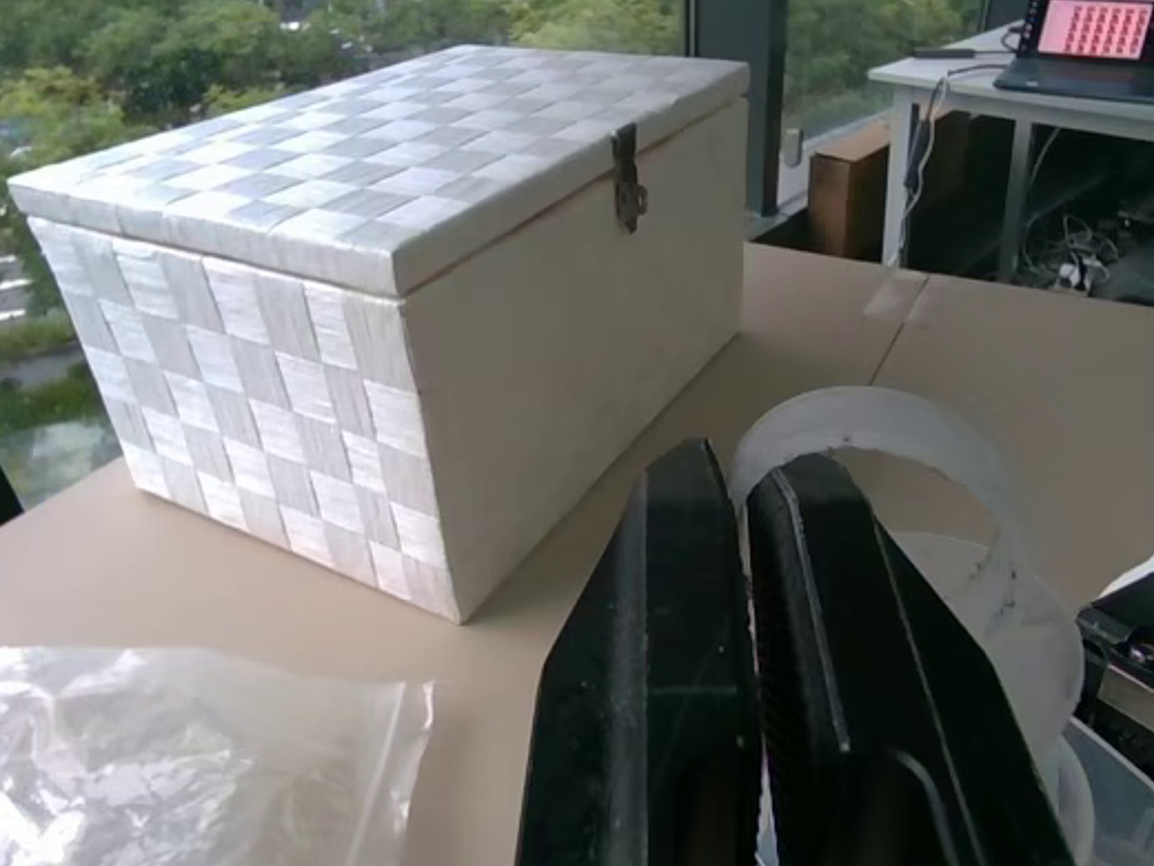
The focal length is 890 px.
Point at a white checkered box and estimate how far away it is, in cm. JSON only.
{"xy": [373, 318], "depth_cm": 30.3}
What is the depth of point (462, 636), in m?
0.368
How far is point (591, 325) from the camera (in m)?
0.406
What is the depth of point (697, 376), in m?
0.533
